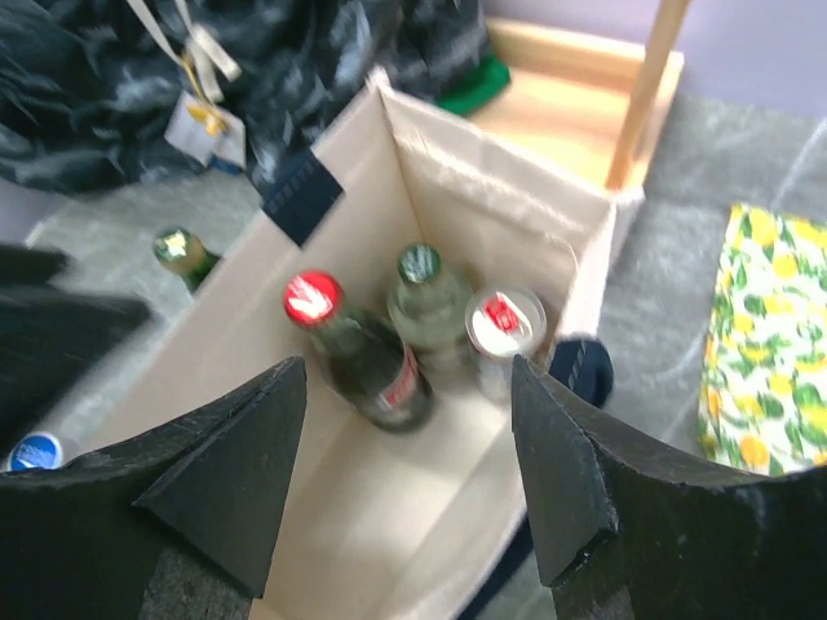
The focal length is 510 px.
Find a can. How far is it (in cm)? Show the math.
Position in the image: (507, 323)
Endpoints: (475, 349), (545, 334)
Span in the image = √((545 − 475)² + (349 − 334)²) = 72 px
True span ≈ 4.6 cm
Depth = focal length × true span ÷ span in the image = 510 × 4.6 ÷ 72 = 32.6 cm
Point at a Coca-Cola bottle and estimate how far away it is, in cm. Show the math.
Position in the image: (371, 367)
Endpoints: (327, 375), (391, 325)
Span in the image = √((391 − 327)² + (375 − 325)²) = 81 px
True span ≈ 4.9 cm
Depth = focal length × true span ÷ span in the image = 510 × 4.9 ÷ 81 = 30.9 cm
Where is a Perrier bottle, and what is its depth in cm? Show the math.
Position in the image: (182, 255)
Endpoints: (169, 270), (198, 238)
Span in the image = √((198 − 169)² + (270 − 238)²) = 43 px
True span ≈ 2.7 cm
Depth = focal length × true span ÷ span in the image = 510 × 2.7 ÷ 43 = 32.0 cm
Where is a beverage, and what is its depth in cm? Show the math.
Position in the image: (429, 296)
Endpoints: (387, 305), (465, 308)
Span in the image = √((465 − 387)² + (308 − 305)²) = 78 px
True span ≈ 5.5 cm
Depth = focal length × true span ÷ span in the image = 510 × 5.5 ÷ 78 = 36.0 cm
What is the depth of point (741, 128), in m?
0.515
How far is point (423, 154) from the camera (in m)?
0.272
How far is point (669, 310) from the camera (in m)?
0.454
